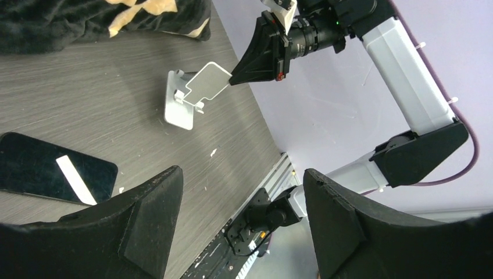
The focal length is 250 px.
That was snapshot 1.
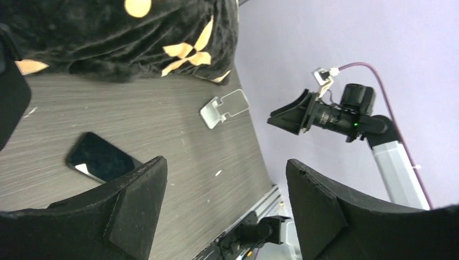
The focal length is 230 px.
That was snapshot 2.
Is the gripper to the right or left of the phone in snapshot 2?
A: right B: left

A

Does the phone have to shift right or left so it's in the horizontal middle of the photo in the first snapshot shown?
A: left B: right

B

